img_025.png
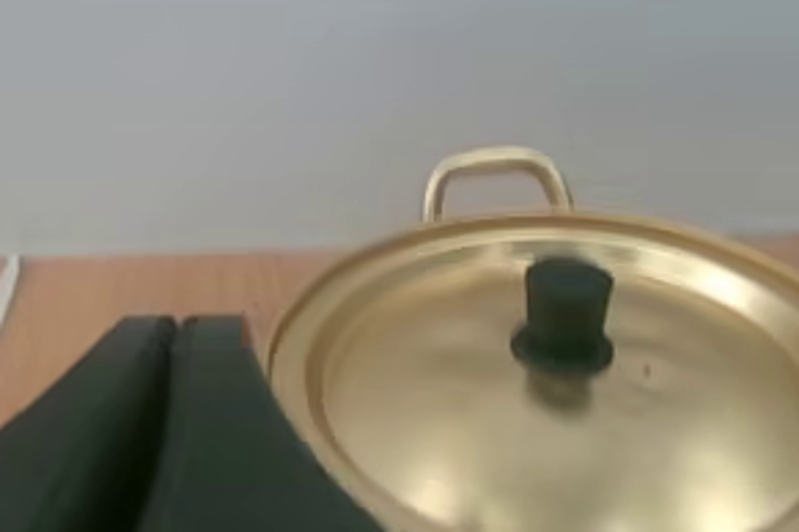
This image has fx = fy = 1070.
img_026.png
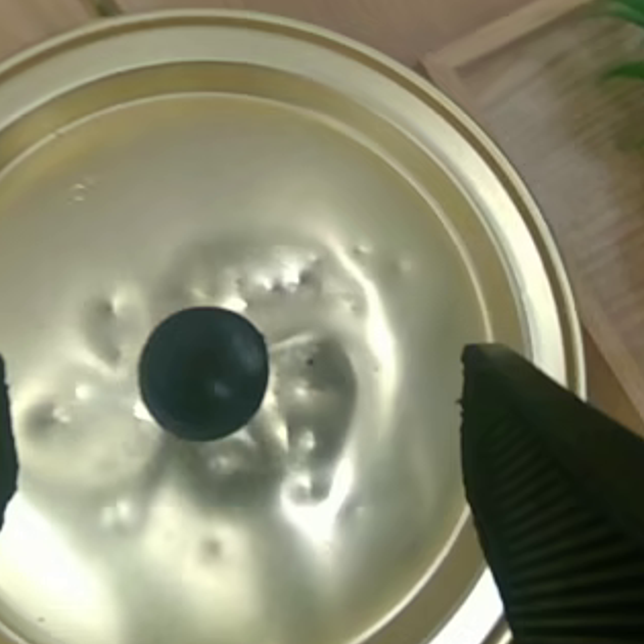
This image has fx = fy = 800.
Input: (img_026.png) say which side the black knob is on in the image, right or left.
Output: Left
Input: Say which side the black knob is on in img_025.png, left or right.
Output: Right
